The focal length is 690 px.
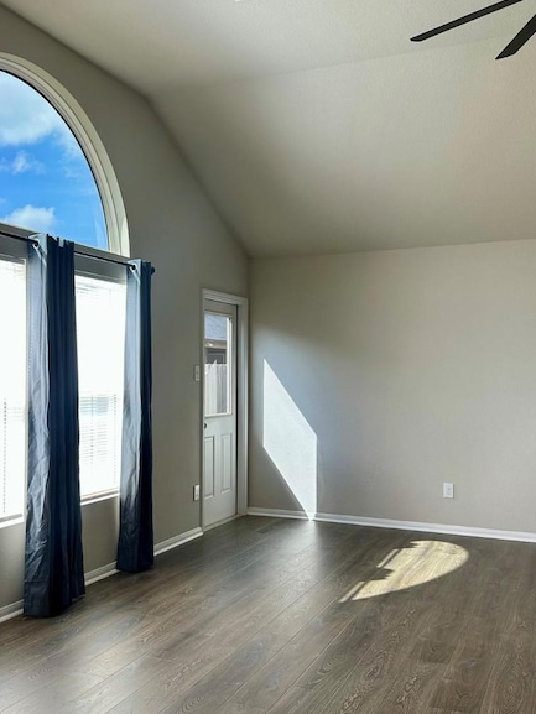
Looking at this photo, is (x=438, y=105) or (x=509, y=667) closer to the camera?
(x=509, y=667)

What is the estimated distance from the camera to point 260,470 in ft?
22.0

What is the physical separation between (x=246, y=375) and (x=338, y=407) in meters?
0.96

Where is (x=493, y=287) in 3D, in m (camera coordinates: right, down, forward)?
(1.92, -0.59, 5.96)

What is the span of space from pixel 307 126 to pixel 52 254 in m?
2.22

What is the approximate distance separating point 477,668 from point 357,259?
13.2ft

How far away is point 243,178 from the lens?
576 centimetres

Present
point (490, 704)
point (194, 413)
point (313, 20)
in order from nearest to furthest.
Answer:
point (490, 704), point (313, 20), point (194, 413)

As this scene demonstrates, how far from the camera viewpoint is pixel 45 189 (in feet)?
13.8

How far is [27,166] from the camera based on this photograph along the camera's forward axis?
408cm

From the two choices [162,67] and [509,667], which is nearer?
[509,667]

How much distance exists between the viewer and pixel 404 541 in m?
5.69

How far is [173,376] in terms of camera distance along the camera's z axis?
5.43 metres

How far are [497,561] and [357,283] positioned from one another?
8.91 ft

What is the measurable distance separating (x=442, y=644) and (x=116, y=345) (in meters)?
2.83

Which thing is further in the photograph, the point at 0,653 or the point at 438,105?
the point at 438,105

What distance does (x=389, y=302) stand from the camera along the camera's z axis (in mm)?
6308

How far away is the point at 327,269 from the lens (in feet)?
21.5

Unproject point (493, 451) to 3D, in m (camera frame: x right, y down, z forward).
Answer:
(1.91, 0.80, 5.88)

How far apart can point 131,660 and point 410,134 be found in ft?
12.9

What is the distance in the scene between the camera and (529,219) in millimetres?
5660

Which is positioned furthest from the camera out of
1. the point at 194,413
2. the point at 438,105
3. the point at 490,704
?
the point at 194,413

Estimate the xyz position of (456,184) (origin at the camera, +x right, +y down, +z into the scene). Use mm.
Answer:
(1469, -1342, 5469)
